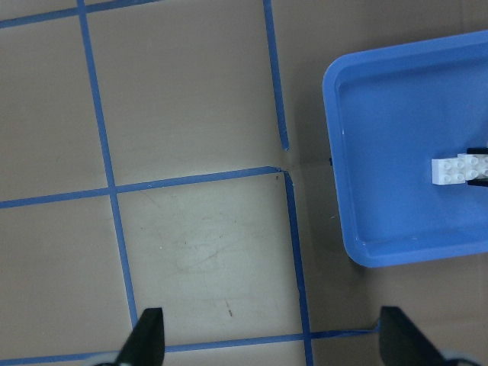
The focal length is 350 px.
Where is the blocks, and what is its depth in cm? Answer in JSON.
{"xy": [459, 169], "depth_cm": 43.7}
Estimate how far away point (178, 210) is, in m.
0.48
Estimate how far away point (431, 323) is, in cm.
48.0
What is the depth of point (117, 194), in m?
0.49
